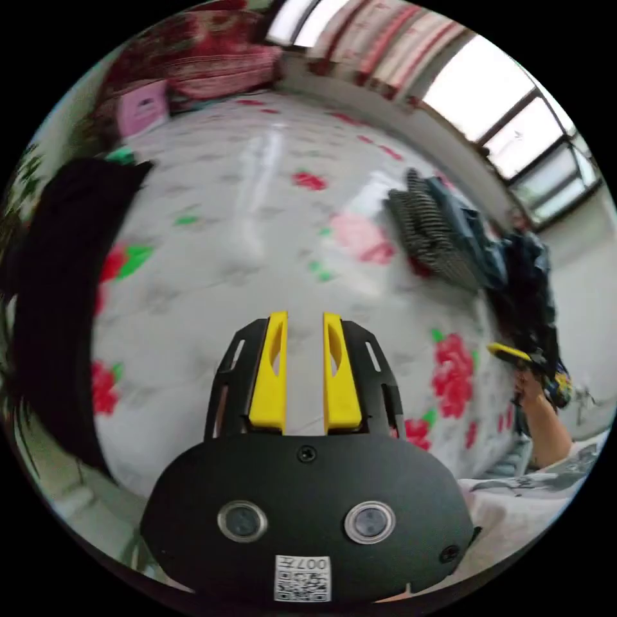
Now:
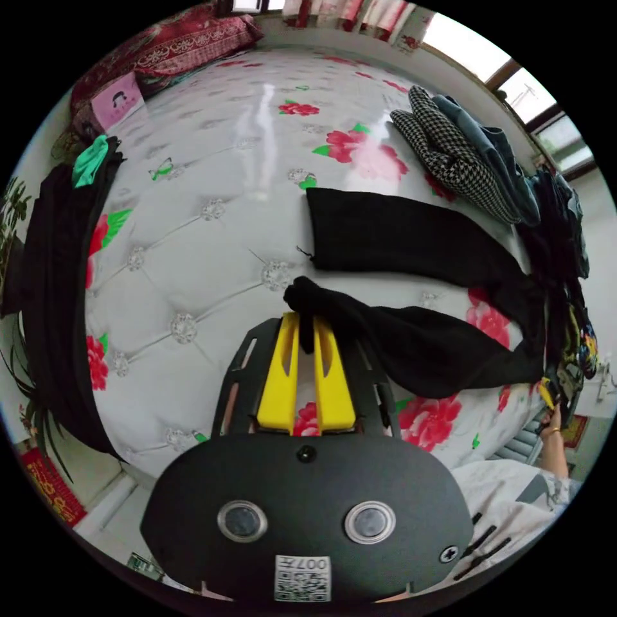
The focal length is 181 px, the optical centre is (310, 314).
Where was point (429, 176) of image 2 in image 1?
[411, 257]
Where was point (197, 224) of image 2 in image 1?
[221, 288]
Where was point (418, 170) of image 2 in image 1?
[402, 252]
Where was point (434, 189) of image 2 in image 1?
[413, 268]
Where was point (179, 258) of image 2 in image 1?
[203, 316]
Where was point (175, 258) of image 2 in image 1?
[199, 316]
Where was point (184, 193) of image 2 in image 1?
[208, 251]
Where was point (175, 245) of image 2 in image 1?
[199, 303]
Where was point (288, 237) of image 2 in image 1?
[299, 314]
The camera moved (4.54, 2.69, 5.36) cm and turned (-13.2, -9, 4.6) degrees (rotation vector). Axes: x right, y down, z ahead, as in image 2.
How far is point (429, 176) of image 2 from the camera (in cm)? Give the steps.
Match in image 1: (411, 257)
Lens distortion: too large to triangulate
Depth by eye ≈ 23.5 cm
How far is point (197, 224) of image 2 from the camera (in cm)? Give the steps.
Match in image 1: (221, 288)
Lens distortion: too large to triangulate
Depth by eye ≈ 17.3 cm
